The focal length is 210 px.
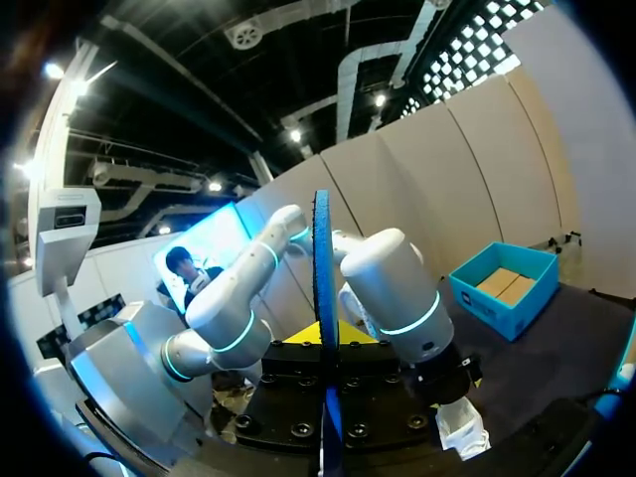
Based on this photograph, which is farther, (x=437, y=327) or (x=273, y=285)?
(x=273, y=285)

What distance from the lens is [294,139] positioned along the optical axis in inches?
208.39

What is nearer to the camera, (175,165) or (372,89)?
(175,165)

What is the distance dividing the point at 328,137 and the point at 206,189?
379.7 cm

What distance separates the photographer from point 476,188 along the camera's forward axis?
1710mm

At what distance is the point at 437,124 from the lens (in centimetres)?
164.4

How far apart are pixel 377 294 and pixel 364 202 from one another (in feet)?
5.773

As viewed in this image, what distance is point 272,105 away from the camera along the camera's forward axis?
13.033 feet

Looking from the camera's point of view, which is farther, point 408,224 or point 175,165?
point 175,165

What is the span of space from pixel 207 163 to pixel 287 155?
2.267m

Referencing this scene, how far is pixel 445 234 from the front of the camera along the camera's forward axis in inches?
76.04

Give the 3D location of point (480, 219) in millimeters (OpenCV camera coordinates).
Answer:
(1552, -264, 1780)

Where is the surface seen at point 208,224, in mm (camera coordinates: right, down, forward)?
(-1109, -181, 1634)

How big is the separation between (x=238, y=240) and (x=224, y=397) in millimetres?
2096

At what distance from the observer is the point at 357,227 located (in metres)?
1.946

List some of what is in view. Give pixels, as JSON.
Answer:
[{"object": "insole", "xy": [320, 269]}]

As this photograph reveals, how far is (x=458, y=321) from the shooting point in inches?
25.81

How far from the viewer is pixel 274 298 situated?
2171mm
